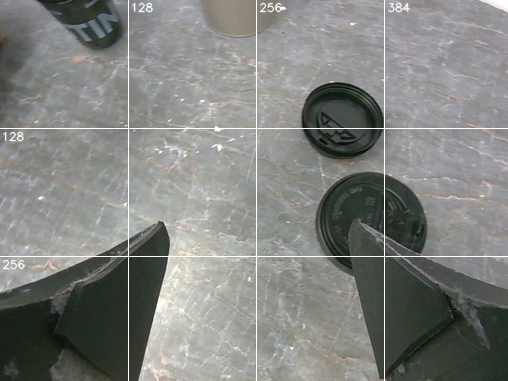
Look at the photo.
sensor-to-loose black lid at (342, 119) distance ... 0.396 m.
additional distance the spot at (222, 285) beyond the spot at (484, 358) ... 0.306 m.
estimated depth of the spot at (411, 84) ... 0.423 m.
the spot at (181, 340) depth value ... 0.352 m.
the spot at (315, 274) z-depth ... 0.361 m.
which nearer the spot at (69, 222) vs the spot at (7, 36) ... The spot at (69, 222).
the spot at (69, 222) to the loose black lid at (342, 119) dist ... 0.339 m.
